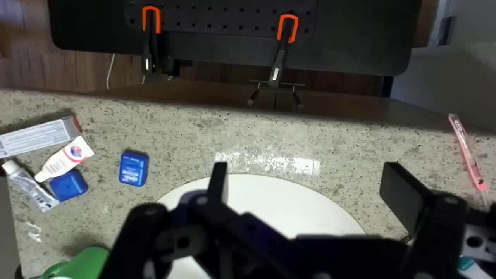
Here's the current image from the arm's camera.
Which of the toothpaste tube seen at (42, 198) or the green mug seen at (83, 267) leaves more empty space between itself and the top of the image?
The green mug

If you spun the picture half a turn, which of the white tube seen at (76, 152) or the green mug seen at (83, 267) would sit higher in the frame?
The green mug

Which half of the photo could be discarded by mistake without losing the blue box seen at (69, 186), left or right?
Right

